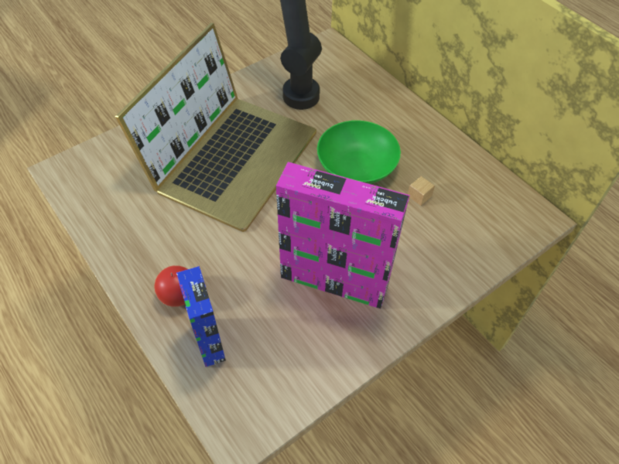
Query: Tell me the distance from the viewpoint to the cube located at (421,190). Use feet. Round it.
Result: Roughly 4 feet.
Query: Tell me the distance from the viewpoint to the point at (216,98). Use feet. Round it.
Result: Roughly 4 feet.
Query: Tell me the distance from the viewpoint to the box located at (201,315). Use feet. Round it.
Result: Roughly 3 feet.
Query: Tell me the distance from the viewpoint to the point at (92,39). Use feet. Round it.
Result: Roughly 9 feet.
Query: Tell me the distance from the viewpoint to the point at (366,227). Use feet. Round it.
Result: Roughly 3 feet.
